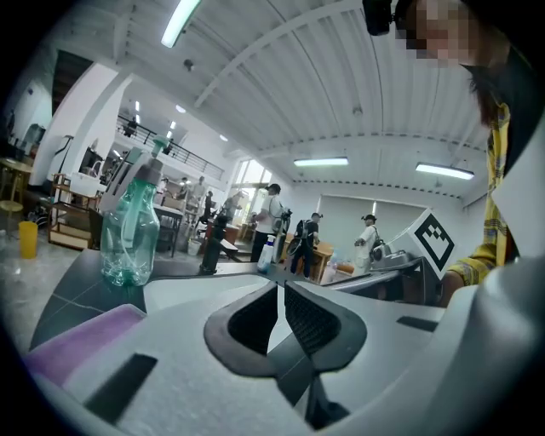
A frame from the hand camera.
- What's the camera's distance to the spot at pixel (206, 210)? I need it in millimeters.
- The spot at pixel (206, 210) sits about 2966mm away.
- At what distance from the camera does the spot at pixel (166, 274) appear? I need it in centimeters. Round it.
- Looks like 29cm.
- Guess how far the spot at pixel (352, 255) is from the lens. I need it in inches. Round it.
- 135in or so.
